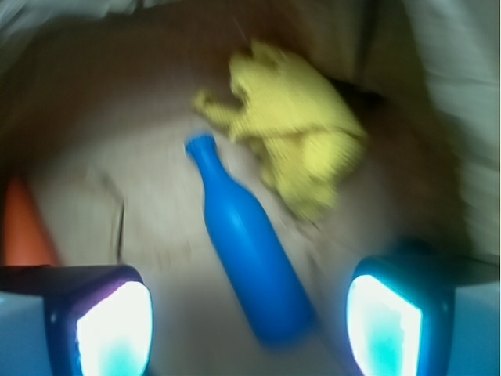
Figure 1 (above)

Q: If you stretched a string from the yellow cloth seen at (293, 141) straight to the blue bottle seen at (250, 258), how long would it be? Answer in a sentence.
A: A straight line from the yellow cloth seen at (293, 141) to the blue bottle seen at (250, 258) would be 0.060 m long.
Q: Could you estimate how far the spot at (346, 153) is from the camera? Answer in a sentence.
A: The distance between the lens and the spot at (346, 153) is 0.112 m.
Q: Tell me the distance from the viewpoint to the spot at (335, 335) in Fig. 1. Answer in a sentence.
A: Seen from the camera, the spot at (335, 335) in Fig. 1 lies at a depth of 0.141 m.
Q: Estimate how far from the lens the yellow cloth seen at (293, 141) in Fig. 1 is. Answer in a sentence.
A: The estimated depth of the yellow cloth seen at (293, 141) in Fig. 1 from the camera is 0.112 m.
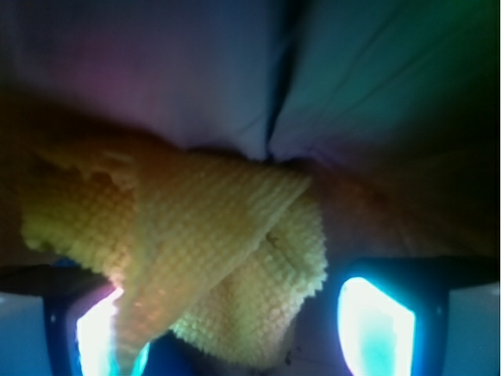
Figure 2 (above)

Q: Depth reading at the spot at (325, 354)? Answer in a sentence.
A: The camera is separated from the spot at (325, 354) by 0.100 m.
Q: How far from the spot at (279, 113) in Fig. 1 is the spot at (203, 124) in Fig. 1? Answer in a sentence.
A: The spot at (203, 124) in Fig. 1 and the spot at (279, 113) in Fig. 1 sit about 0.070 m from each other.
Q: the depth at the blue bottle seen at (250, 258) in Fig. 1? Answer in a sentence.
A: Seen from the camera, the blue bottle seen at (250, 258) in Fig. 1 lies at a depth of 0.127 m.
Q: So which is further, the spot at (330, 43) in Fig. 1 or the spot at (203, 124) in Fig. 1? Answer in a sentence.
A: Measured from the camera, the farther of the spot at (330, 43) in Fig. 1 and the spot at (203, 124) in Fig. 1 is the spot at (203, 124) in Fig. 1.
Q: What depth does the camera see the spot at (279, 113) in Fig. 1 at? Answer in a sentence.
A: The spot at (279, 113) in Fig. 1 sits 0.108 m from the camera.
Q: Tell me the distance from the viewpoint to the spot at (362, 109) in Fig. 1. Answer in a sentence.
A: From the lens, the spot at (362, 109) in Fig. 1 is about 0.135 m away.
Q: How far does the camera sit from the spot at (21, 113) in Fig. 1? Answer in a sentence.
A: In camera coordinates, the spot at (21, 113) in Fig. 1 has a depth of 0.129 m.
